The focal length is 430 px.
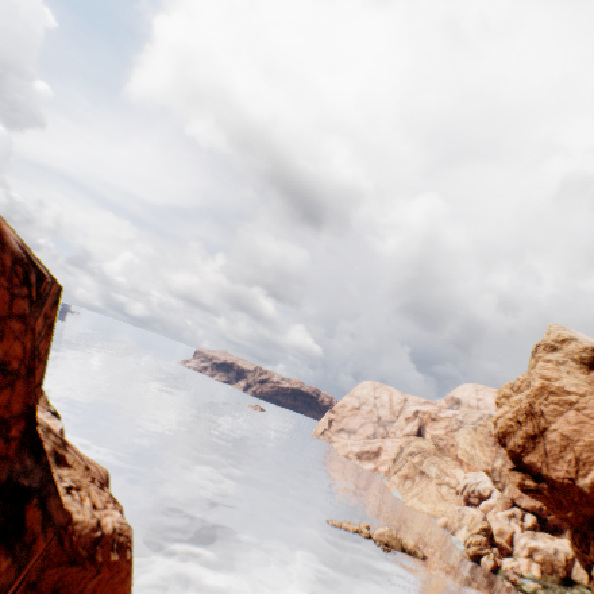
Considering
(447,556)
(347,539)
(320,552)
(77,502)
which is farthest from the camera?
(447,556)

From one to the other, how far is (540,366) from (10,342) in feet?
222

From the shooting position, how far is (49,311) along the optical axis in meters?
9.32

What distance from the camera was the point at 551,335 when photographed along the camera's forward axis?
66.8m

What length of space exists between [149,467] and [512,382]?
56.9m

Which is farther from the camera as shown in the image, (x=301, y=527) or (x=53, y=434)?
(x=301, y=527)

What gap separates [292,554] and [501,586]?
1597 inches

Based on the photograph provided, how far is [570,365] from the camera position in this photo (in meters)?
61.3

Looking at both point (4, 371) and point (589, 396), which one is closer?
point (4, 371)

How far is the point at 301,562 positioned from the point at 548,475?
32.2 meters

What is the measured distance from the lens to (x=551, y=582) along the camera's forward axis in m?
68.4

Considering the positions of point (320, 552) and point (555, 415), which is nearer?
point (555, 415)

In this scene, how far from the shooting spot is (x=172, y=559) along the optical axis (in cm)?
4168

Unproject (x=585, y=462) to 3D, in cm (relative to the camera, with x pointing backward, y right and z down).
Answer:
(-4583, 3269, 1891)

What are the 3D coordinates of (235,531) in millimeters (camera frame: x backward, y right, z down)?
(-53040, -7833, 30391)

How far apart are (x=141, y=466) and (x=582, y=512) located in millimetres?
61002

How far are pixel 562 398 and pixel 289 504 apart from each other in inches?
1797

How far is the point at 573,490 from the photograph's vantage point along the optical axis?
4659 centimetres

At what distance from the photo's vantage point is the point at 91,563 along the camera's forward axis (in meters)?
11.5

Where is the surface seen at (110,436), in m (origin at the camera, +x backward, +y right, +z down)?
(-73.99, -32.20, 24.65)

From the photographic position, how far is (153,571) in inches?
1519

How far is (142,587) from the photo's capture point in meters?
35.7

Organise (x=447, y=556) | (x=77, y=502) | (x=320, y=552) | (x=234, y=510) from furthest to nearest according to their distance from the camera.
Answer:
(x=447, y=556), (x=234, y=510), (x=320, y=552), (x=77, y=502)
